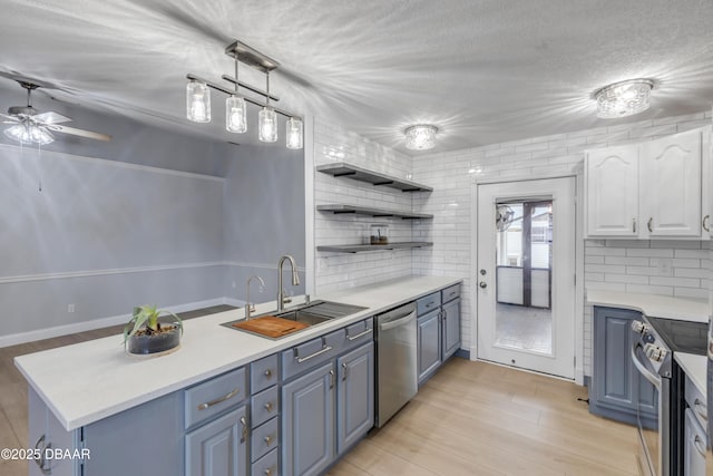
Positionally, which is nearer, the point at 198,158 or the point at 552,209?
the point at 552,209

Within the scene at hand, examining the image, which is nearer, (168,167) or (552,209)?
(552,209)

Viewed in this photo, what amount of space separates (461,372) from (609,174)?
7.44 ft

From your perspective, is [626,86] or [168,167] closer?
[626,86]

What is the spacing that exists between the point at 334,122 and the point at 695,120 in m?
2.94

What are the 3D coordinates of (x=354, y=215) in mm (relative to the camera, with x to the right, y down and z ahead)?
(-16, -219, 3234)

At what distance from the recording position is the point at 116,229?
4965mm

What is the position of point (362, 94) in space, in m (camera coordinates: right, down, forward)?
(0.04, -1.02, 2.33)

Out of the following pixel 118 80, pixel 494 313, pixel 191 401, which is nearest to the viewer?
pixel 191 401

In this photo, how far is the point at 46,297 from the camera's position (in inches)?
172

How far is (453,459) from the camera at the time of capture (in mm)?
2123

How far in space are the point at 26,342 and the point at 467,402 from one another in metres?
5.34

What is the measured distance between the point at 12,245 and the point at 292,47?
4758 mm

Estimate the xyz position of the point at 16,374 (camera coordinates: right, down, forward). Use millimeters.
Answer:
(-3359, 1342, 3248)

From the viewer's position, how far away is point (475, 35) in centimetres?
162

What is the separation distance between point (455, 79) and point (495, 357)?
289 cm

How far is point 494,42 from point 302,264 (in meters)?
3.78

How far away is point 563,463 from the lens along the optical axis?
209cm

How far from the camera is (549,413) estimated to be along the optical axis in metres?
2.65

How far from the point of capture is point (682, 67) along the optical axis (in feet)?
6.23

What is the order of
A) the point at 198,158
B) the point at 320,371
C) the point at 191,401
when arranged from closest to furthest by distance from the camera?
1. the point at 191,401
2. the point at 320,371
3. the point at 198,158

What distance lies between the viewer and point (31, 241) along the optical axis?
14.0 feet

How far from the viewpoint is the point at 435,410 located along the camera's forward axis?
269 cm
